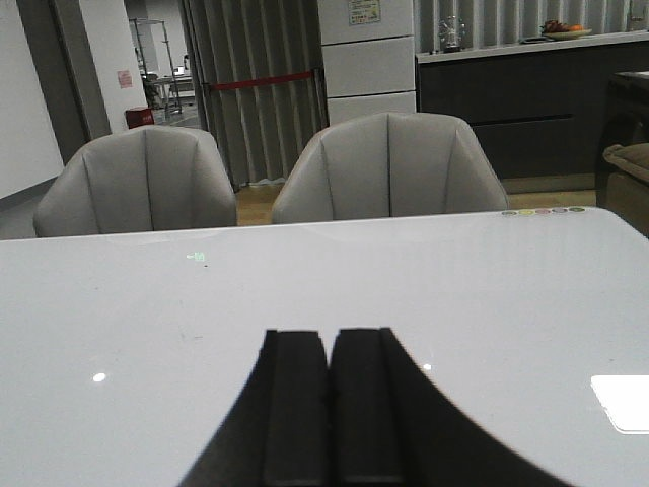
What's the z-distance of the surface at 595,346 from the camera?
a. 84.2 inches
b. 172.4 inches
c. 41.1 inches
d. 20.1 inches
d
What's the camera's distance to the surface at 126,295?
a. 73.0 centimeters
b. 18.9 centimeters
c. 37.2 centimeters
a
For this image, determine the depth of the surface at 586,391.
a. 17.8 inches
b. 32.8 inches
a
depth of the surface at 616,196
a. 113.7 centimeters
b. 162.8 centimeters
b
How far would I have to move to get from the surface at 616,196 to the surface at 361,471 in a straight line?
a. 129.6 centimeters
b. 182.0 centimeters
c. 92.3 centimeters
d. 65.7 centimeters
b
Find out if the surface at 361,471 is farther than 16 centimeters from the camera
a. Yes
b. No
b
